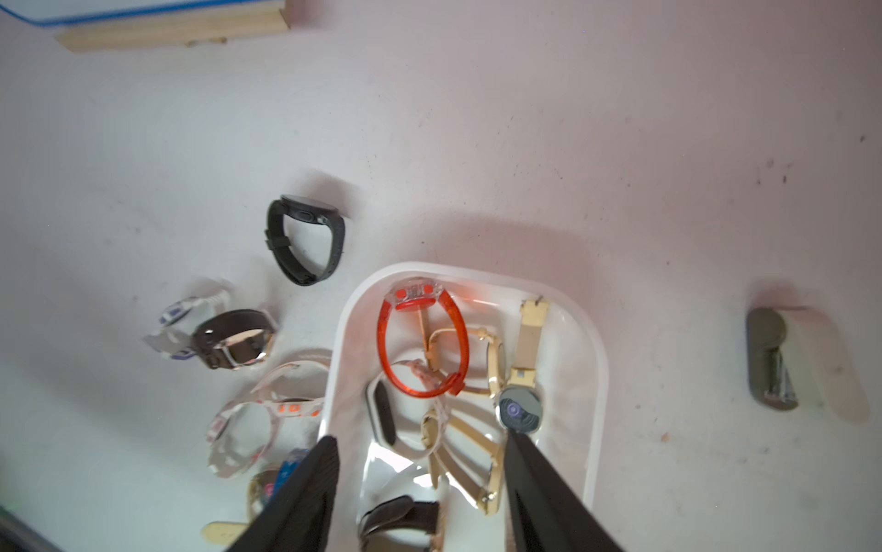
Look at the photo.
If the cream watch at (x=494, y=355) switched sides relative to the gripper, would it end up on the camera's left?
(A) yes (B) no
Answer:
A
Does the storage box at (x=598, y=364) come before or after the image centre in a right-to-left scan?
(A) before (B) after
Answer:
A
